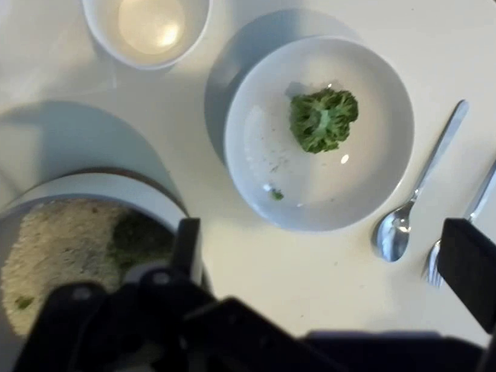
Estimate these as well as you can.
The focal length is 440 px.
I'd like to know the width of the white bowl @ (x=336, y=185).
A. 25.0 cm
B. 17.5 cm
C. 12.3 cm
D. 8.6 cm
B. 17.5 cm
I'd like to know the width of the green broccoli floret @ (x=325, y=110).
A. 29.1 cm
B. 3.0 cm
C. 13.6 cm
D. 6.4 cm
D. 6.4 cm
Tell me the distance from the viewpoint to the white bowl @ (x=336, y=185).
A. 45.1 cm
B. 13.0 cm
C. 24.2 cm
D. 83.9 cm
A. 45.1 cm
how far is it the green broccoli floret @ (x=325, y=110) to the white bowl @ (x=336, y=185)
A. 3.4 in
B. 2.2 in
A. 3.4 in
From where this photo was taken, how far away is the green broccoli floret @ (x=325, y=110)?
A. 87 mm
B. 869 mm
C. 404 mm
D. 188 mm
C. 404 mm
